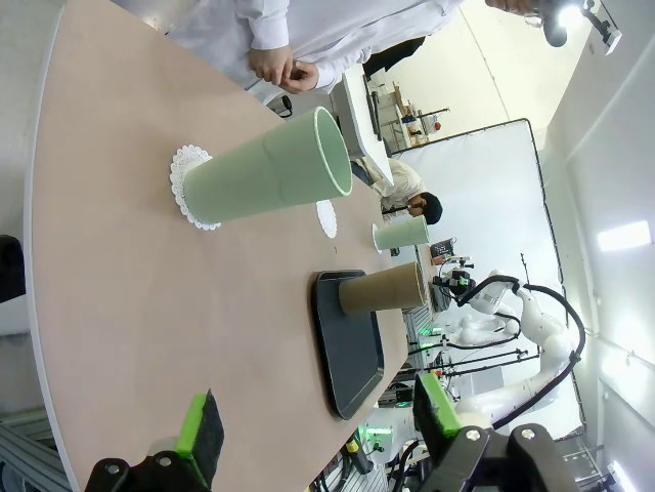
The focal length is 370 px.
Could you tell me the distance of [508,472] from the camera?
8.0 centimetres

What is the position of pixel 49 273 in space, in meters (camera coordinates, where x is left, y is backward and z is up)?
(0.189, -0.209, -0.014)

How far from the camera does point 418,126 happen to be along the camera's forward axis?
4.421 meters

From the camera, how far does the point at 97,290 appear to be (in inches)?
9.70

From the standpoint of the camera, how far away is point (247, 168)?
0.327m

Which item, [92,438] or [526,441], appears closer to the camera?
[526,441]

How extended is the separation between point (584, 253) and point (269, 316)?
4028 millimetres

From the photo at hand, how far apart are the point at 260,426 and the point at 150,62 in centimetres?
43.1

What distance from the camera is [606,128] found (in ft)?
7.118

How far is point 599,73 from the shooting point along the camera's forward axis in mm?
1965

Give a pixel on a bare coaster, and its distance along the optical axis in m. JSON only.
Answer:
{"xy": [328, 218], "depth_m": 0.755}

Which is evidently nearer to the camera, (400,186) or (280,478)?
(280,478)

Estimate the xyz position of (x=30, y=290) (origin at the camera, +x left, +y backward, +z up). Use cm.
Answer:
(19.5, -19.2, -2.5)

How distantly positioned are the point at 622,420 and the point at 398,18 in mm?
3881

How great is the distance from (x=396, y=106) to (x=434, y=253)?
2.034m

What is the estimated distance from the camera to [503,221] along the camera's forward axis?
340.4 centimetres

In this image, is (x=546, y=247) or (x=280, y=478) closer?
(x=280, y=478)

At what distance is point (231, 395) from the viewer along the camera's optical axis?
1.195 feet
